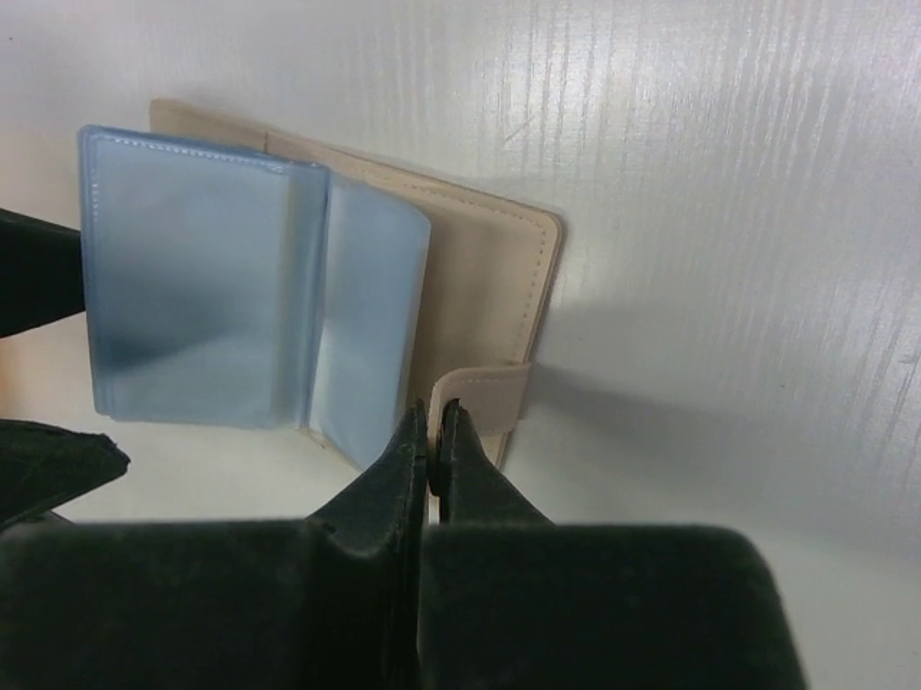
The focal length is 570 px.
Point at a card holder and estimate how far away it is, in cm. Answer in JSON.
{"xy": [253, 279], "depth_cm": 17.5}
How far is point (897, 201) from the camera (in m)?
0.11
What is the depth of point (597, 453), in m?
0.16
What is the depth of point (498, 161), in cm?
14.6
